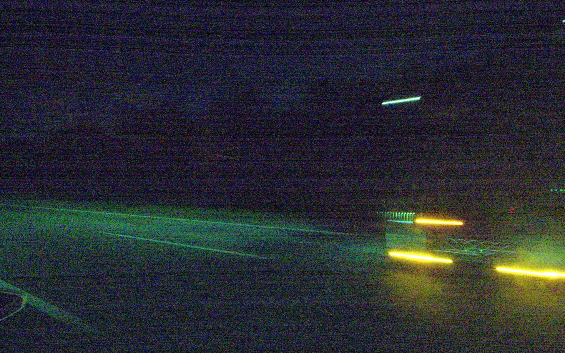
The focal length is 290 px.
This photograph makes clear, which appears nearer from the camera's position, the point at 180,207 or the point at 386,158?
the point at 386,158

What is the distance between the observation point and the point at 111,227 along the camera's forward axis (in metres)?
10.5

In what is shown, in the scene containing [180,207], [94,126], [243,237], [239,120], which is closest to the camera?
[243,237]

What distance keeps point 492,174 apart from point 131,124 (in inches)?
1537

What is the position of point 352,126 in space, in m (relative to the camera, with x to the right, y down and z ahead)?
(4.49, -3.39, 18.48)

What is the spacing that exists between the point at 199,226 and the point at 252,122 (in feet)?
55.4

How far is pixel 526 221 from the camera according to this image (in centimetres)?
498

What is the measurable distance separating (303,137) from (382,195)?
22.6 feet

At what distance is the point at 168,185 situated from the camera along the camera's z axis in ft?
83.7

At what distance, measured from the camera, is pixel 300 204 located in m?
14.0

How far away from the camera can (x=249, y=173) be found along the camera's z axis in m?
23.4

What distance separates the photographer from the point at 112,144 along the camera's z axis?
36138mm

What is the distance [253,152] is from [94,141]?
2700 centimetres

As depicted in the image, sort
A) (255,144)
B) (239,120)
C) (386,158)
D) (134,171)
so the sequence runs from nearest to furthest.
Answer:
(386,158)
(239,120)
(255,144)
(134,171)

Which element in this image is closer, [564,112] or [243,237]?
[564,112]

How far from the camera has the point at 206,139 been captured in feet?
90.2

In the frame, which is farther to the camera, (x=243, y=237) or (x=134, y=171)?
(x=134, y=171)

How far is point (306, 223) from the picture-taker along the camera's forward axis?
39.4ft

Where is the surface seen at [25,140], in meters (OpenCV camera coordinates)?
(-50.99, -7.82, 57.25)

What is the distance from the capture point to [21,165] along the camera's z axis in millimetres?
49377

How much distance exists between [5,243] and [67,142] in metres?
41.5

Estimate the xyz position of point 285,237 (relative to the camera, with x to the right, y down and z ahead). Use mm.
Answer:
(62, 1599, 8615)

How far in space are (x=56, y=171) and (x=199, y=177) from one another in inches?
1006
